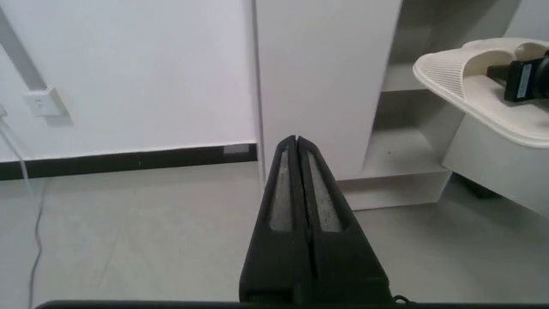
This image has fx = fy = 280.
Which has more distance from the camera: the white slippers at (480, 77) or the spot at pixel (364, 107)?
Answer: spot at pixel (364, 107)
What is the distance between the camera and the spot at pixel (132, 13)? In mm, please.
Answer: 576
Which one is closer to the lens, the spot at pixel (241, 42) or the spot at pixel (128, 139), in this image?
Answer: spot at pixel (241, 42)
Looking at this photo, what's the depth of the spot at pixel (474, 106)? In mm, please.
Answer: 284
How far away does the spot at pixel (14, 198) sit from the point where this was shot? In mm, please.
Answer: 727
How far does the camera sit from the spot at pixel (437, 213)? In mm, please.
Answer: 687
